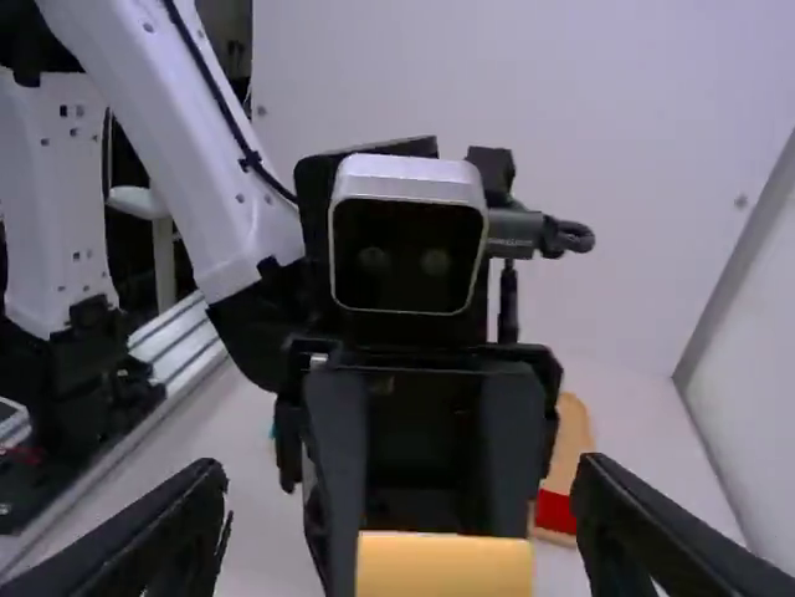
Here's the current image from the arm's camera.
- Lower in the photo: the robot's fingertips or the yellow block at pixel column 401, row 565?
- In the photo, the yellow block at pixel column 401, row 565 appears lower than the robot's fingertips.
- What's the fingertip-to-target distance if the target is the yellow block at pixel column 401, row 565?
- 1.5 centimetres in a straight line.
